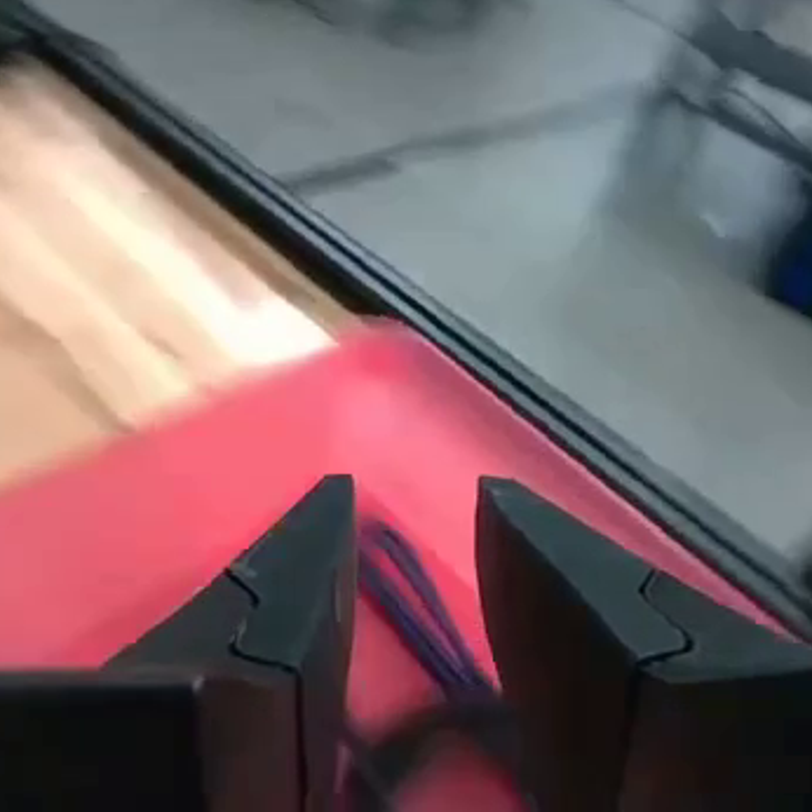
<question>Tell me whether the pink bin near (106, 557) is above or below the gripper axis in the wrist view, and how far. [centimeters] No need to be exact. Leave out the unit. Count up as positive.</question>
<answer>-7</answer>
<question>sideways move needed to align with the pink bin near (106, 557) in centimeters? No need to be exact. Leave out the unit. Use signs: + is right.</question>
<answer>-8</answer>
<question>how far do the fingers have to go forward to get to the pink bin near (106, 557)
[centimeters] No need to be exact. Leave out the unit.</question>
<answer>9</answer>
